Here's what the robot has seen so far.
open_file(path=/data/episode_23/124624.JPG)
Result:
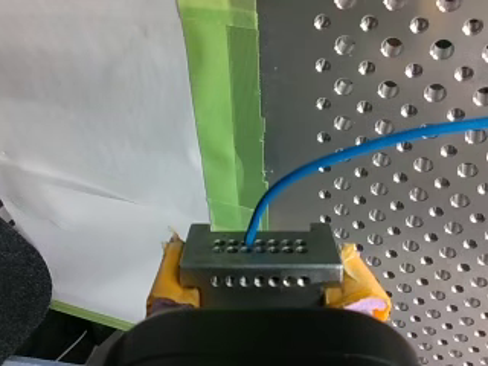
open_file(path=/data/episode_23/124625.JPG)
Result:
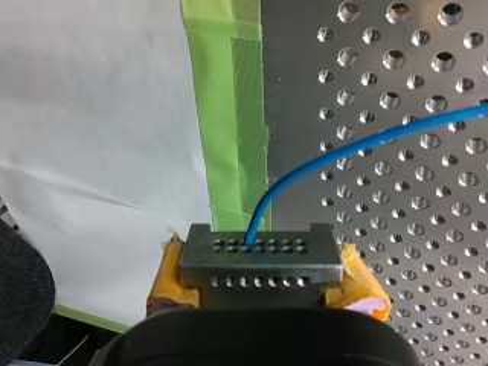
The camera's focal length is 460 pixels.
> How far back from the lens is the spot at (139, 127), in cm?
approximately 30.0 centimetres
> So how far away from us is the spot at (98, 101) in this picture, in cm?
approximately 30.4 centimetres
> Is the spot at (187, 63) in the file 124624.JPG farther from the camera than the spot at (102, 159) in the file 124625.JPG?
no
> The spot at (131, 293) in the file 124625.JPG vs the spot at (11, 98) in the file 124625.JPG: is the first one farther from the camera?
yes
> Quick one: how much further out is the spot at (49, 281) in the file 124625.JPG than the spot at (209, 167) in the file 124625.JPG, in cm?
approximately 21.2 centimetres
